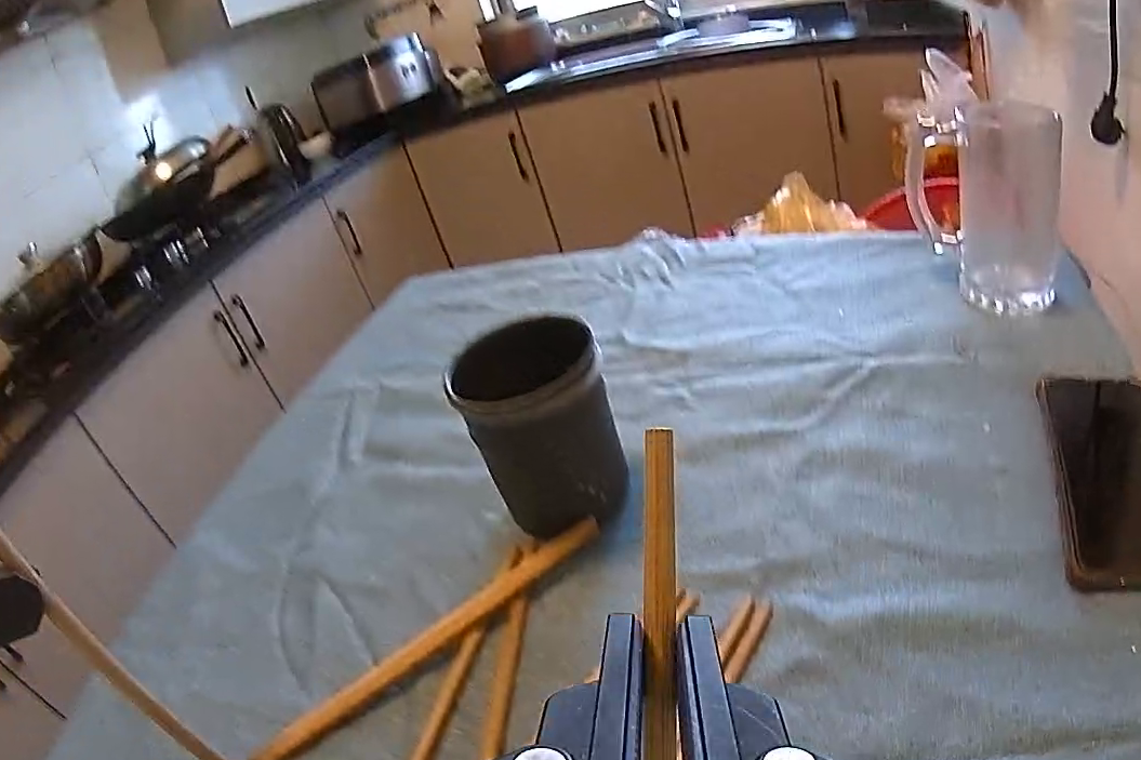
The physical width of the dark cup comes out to 72 mm.
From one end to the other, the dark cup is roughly 119 mm.
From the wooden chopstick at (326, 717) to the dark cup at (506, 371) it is 213 mm.
